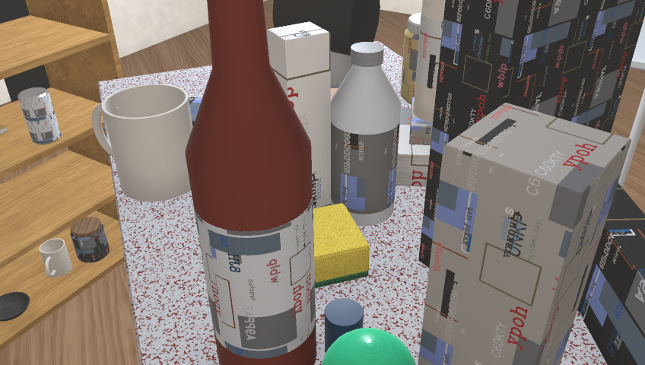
the mug at (147, 139) depth ... 586mm.
the bottle at (365, 138) distance to camera ... 530mm.
pixel (304, 294) depth ... 384mm.
more remote of pixel (355, 38) and pixel (631, 228) ... Pixel (355, 38).
closer to viewer pixel (601, 121) vs pixel (643, 272) ... Pixel (643, 272).
viewer distance to pixel (422, 258) ... 532mm.
the bottle at (365, 138) → the mug at (147, 139) length ... 226mm.
pixel (322, 245) camera range ... 504mm.
